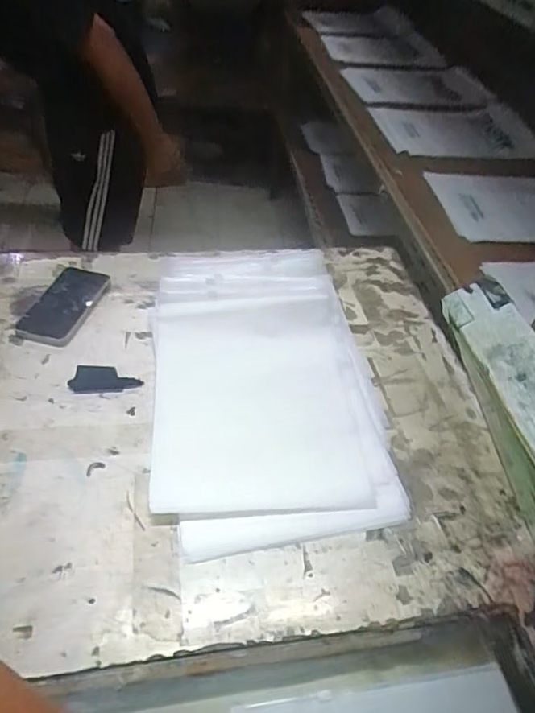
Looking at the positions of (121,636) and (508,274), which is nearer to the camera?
(121,636)

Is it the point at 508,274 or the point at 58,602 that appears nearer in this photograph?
the point at 58,602

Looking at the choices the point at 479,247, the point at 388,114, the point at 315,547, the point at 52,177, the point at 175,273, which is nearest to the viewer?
the point at 315,547

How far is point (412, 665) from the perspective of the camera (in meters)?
0.510

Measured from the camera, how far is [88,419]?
0.656m

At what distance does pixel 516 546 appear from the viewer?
0.582 m

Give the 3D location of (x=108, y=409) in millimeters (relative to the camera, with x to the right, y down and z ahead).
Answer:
(-201, 67, 669)

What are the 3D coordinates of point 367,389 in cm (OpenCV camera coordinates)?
(13.6, 4.6, 72.3)

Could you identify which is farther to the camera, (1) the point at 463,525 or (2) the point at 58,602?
(1) the point at 463,525

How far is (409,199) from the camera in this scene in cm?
103.1

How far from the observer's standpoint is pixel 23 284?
81.2cm

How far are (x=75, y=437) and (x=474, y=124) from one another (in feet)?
3.943

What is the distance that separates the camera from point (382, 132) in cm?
131.3

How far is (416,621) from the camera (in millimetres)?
522

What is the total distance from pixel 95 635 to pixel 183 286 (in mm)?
469

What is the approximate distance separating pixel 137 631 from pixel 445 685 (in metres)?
0.282

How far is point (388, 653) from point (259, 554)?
0.155 meters

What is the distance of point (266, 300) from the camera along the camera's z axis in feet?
2.543

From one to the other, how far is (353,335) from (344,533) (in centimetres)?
32.8

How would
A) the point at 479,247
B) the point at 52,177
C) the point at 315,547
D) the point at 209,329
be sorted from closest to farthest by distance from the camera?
the point at 315,547
the point at 209,329
the point at 479,247
the point at 52,177

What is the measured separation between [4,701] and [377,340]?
25.01 inches

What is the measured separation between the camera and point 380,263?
94.8cm

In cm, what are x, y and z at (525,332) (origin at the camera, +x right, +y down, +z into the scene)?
(12.3, -1.1, 25.2)
